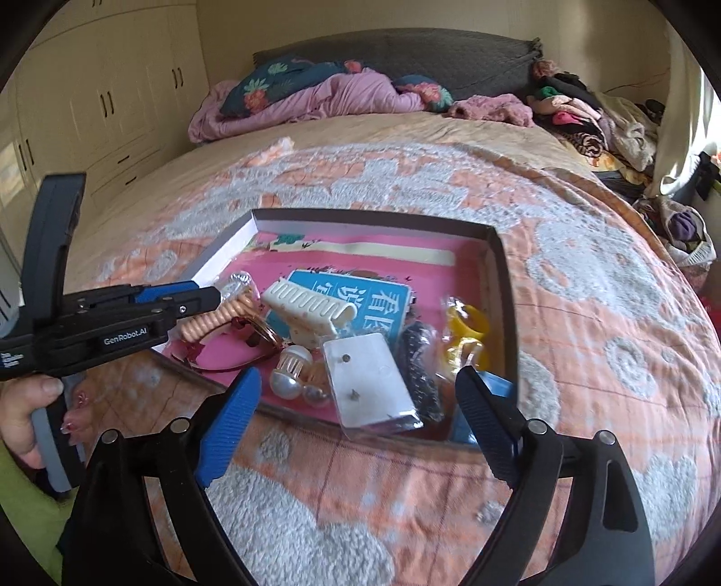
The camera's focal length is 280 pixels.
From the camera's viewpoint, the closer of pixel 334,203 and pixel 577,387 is pixel 577,387.
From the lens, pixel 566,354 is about 18.0 centimeters away.
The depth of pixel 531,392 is 16.5 centimeters.
